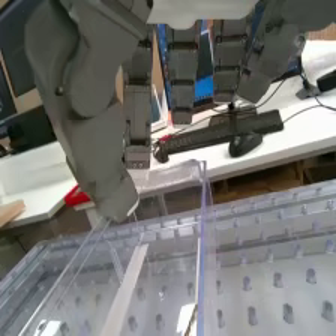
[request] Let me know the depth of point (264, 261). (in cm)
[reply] 19
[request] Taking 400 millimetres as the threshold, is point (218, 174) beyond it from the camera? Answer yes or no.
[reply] yes
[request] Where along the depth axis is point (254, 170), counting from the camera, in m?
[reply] 0.54
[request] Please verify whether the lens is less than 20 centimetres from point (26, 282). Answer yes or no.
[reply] no
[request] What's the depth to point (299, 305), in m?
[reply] 0.15
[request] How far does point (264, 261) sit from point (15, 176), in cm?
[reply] 120
